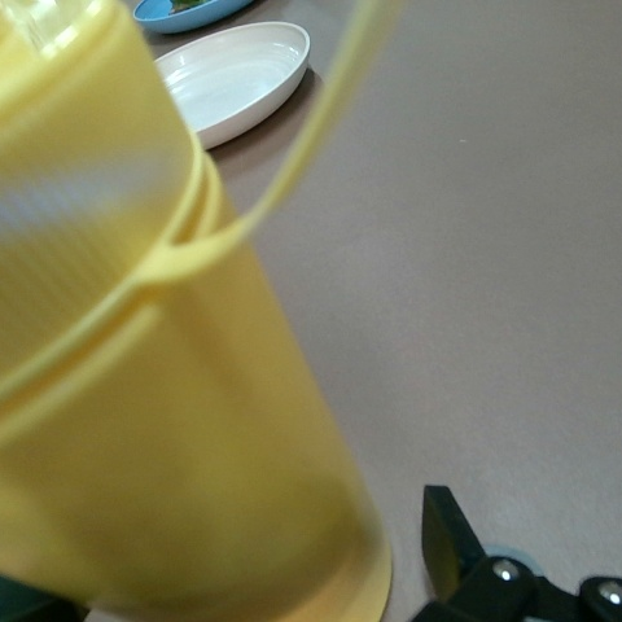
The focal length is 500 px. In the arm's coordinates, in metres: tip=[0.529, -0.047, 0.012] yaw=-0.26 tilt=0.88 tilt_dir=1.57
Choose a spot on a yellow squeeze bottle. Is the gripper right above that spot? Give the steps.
Yellow squeeze bottle: pixel (91, 337)
Going straight down, the gripper lands at: (279, 495)
Error right in the image ≈ 0.010 m (measured in the arm's xy plane; from this camera angle, the point appears left of the landing spot)
Error up in the image ≈ -0.017 m (measured in the arm's xy plane; from this camera angle, the point appears above the landing spot)
Image right, in the arm's axes = (cos(yaw), sin(yaw)) = (cos(-0.26), sin(-0.26)) = (0.966, -0.257)
Image up, in the arm's axes = (-sin(yaw), cos(yaw)) = (0.257, 0.966)
Move = error right × image right + error up × image up = 0.010 × (0.966, -0.257) + (-0.017) × (0.257, 0.966) = (0.005, -0.019) m
Goal = tip + move = (0.529, -0.047) + (0.005, -0.019) = (0.534, -0.066) m
Distance to move = √(0.005² + (-0.019)²) = 0.01965 m
Lined up (within 0.02 m)? 0.01965 < 0.02, so yes
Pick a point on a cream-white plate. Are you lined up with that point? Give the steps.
Cream-white plate: pixel (235, 78)
Going straight down, the gripper lands at: (279, 495)
Error right in the image ≈ -0.059 m
Error up in the image ≈ 0.385 m
Image right, in the arm's axes = (cos(yaw), sin(yaw)) = (cos(-0.26), sin(-0.26)) = (0.966, -0.257)
Image up, in the arm's axes = (-sin(yaw), cos(yaw)) = (0.257, 0.966)
Move = error right × image right + error up × image up = -0.059 × (0.966, -0.257) + 0.385 × (0.257, 0.966) = (0.042, 0.387) m
Goal = tip + move = (0.529, -0.047) + (0.042, 0.387) = (0.571, 0.340) m
Distance to move = √(0.042² + 0.387²) = 0.389 m
Lined up (within 0.02 m)? 0.389 ≥ 0.02, so no
